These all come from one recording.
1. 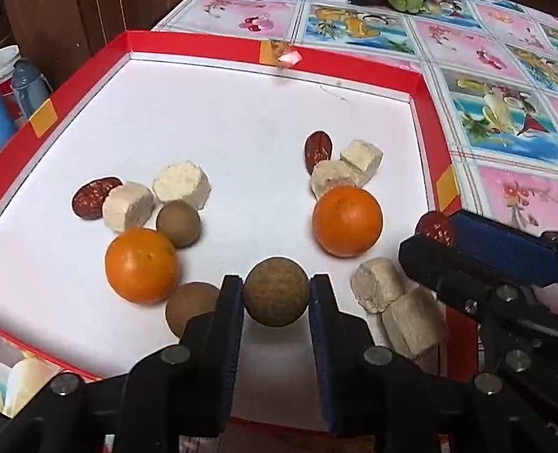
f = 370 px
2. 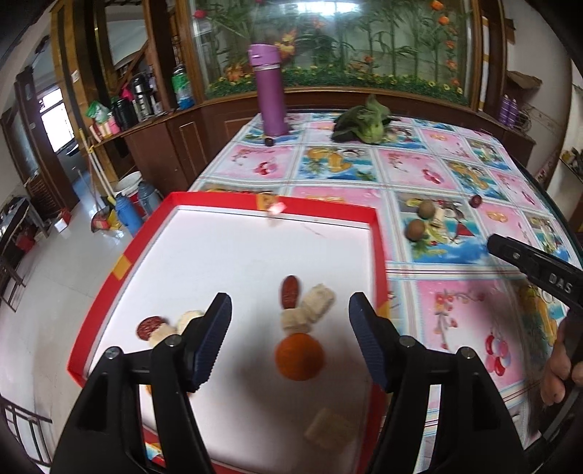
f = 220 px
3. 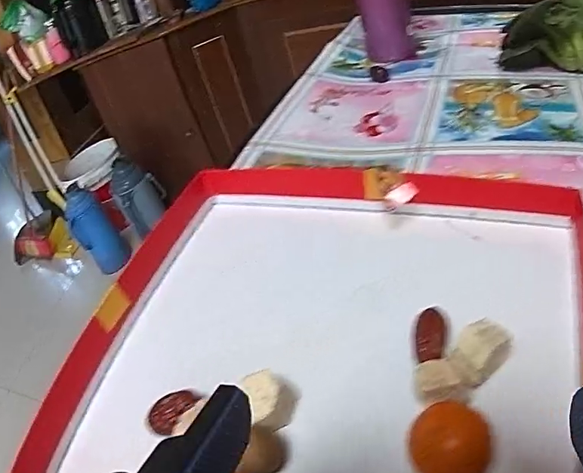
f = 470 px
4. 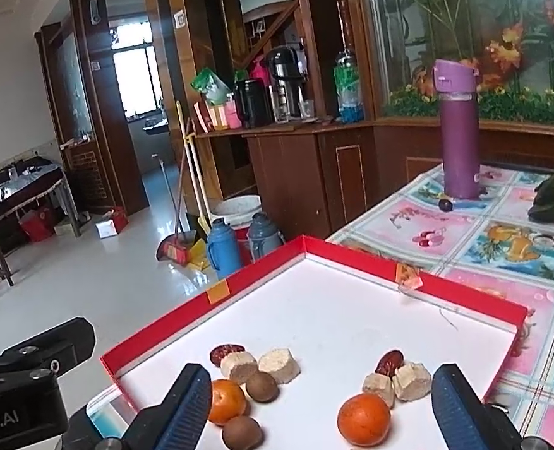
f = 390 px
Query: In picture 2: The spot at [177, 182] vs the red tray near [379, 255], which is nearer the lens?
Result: red tray near [379, 255]
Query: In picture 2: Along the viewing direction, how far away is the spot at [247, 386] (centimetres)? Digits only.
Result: 13.9
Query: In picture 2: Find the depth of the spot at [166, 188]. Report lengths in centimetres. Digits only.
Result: 146.5
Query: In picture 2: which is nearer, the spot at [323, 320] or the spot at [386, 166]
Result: spot at [323, 320]
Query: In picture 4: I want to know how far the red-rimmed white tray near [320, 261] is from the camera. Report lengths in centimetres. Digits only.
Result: 43.7
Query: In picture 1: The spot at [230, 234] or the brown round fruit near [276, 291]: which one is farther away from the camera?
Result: spot at [230, 234]
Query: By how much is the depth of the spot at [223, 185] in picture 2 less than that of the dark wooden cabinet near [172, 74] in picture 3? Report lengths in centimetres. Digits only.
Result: 107.7
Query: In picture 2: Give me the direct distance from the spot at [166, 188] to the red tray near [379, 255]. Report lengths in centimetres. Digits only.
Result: 166.2
